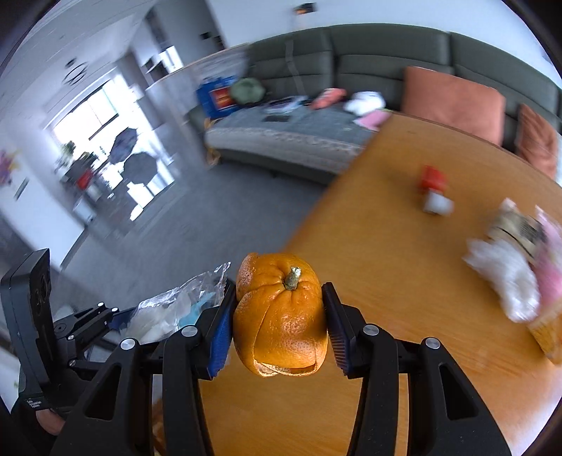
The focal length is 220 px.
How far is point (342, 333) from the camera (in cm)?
7.6
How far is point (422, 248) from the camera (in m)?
0.209
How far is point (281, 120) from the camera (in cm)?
111.1
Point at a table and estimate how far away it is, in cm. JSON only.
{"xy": [386, 246], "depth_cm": 22.5}
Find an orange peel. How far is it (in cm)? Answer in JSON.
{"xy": [281, 316], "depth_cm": 9.0}
